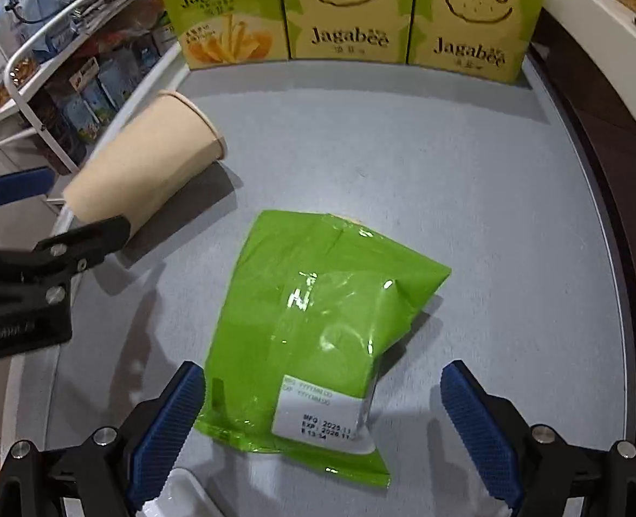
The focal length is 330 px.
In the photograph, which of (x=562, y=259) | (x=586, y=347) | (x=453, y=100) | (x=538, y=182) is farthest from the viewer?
(x=453, y=100)

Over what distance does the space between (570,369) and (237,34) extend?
13.36 inches

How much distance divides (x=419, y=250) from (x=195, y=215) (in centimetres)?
12.9

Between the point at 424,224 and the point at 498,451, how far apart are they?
0.427ft

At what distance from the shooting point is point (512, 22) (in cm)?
17.9

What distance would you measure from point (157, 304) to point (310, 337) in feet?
0.33

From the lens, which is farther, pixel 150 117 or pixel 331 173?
pixel 331 173

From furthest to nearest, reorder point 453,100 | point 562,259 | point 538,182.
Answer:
point 453,100 > point 538,182 > point 562,259

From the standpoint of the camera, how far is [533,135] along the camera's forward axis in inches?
8.05

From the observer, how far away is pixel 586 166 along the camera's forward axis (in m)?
0.19

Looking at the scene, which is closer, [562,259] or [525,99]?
[562,259]

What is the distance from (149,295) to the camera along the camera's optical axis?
0.555 feet

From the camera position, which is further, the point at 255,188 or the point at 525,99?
the point at 525,99

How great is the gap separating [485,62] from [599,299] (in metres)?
0.21

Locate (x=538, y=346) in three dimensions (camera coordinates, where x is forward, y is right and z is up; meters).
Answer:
(0.139, 0.113, -0.043)

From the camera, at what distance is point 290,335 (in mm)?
119

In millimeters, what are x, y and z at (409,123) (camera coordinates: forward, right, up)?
(213, 63, 94)

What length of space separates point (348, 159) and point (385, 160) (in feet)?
0.08

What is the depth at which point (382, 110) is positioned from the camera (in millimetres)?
220

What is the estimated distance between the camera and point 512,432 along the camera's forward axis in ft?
0.22

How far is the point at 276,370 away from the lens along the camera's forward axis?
115mm

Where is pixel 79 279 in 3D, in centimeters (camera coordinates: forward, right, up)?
(17.8, -15.6, -1.1)

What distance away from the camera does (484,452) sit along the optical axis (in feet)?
0.23
